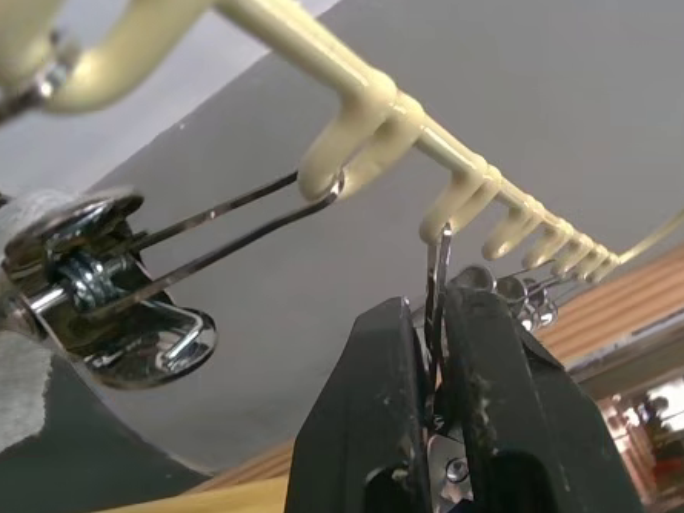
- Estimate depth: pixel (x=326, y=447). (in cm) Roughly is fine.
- 7 cm
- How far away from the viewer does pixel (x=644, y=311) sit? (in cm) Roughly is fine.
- 40 cm
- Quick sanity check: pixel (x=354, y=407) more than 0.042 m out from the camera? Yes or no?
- yes
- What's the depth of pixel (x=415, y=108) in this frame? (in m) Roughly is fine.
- 0.10 m
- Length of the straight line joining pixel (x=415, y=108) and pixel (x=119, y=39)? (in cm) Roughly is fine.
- 5 cm
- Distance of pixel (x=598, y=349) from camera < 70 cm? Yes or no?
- yes
